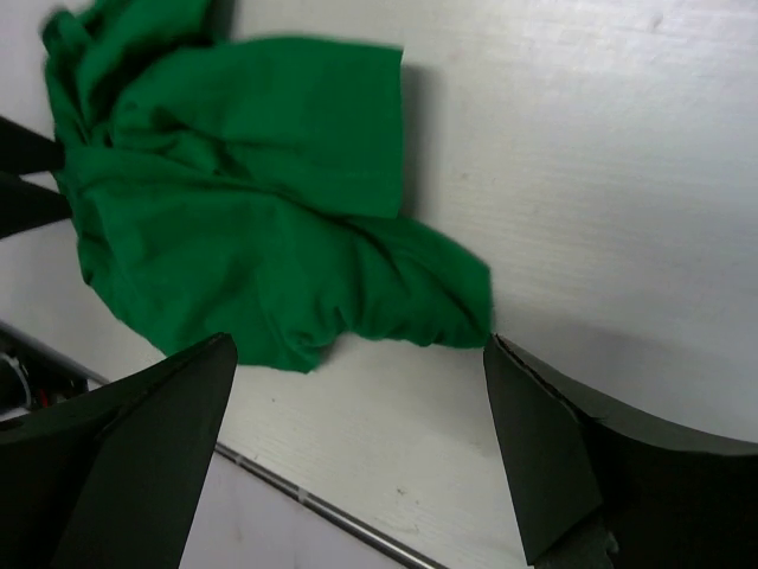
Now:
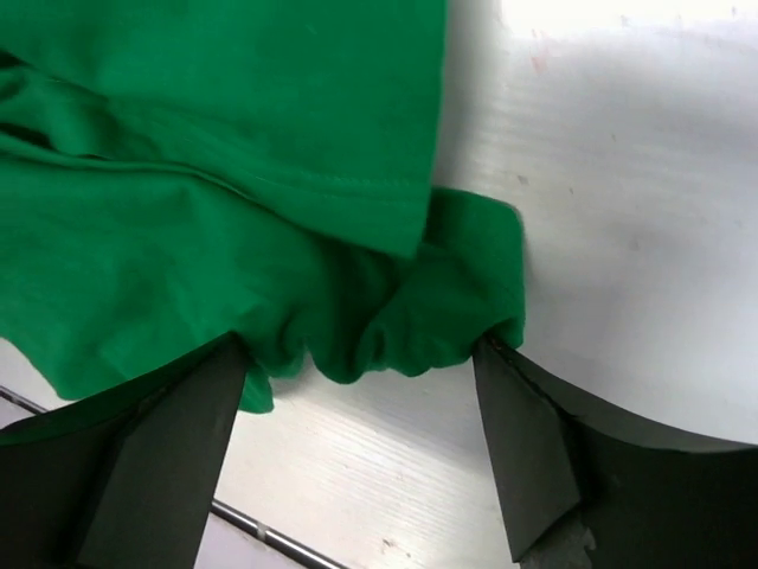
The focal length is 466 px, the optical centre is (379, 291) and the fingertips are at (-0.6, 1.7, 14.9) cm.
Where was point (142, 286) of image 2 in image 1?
[239, 272]
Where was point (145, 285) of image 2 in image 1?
[241, 271]
